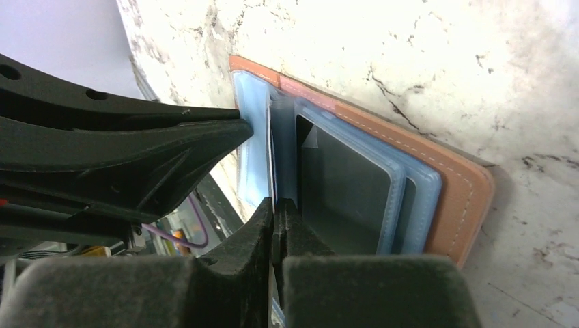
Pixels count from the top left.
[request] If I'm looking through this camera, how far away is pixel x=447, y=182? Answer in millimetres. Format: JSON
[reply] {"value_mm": 79}
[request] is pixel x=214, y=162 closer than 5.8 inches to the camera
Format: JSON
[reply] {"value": false}
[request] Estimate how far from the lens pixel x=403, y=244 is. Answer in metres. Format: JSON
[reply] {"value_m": 0.095}
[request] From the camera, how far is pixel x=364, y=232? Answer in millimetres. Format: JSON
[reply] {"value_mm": 111}
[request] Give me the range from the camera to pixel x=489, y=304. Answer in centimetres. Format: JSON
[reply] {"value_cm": 8.8}
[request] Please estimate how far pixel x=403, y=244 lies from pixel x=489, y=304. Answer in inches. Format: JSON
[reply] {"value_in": 1.2}
